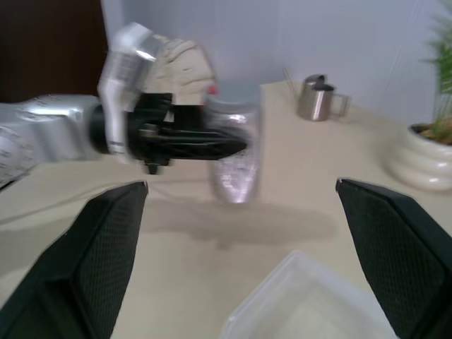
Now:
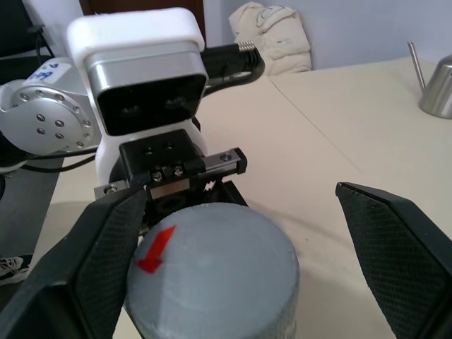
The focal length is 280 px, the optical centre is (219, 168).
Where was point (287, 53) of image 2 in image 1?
[193, 79]
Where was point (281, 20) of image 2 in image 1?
[185, 51]
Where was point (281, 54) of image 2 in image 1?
[188, 79]
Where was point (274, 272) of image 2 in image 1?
moved
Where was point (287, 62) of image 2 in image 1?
[194, 87]
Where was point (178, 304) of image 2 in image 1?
moved
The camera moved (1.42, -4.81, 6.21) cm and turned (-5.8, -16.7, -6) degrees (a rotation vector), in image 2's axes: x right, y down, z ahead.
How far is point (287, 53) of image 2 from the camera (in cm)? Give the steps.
In image 1: (193, 79)
Lens distortion: small
With the camera's turn undone = (193, 79) rotated by (5.8, 16.7, 6) degrees = (288, 46)
Parallax in y = 46 - 53 = -7 px, too small to triangulate
Depth by eye ≈ 101.9 cm
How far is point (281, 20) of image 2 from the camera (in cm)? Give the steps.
In image 1: (185, 51)
Lens distortion: small
With the camera's turn undone = (185, 51) rotated by (5.8, 16.7, 6) degrees = (282, 15)
Parallax in y = 15 - 20 = -5 px, too small to triangulate
Depth by eye ≈ 104.1 cm
